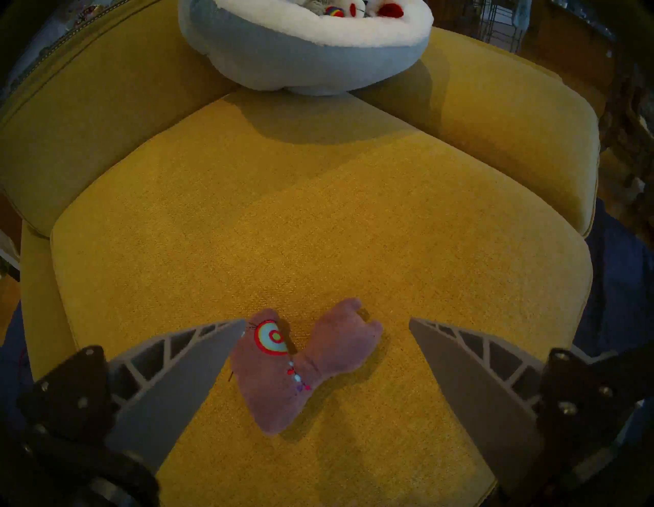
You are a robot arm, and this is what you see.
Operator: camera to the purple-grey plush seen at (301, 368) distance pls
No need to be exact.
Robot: Approximately 7 in
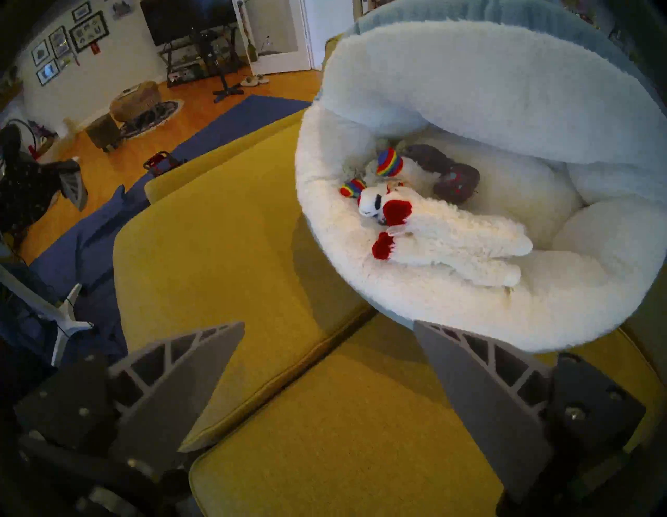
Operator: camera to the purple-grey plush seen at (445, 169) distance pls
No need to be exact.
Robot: Approximately 13 in
